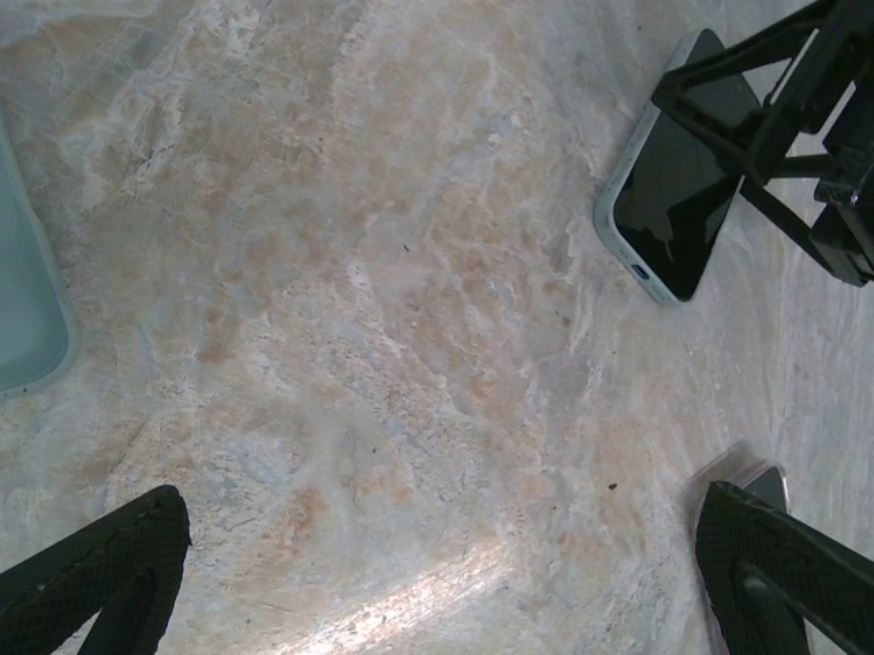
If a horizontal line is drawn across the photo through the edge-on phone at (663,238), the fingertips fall below it.
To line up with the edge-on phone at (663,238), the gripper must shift right.
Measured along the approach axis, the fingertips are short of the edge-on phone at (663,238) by 0.182 m.
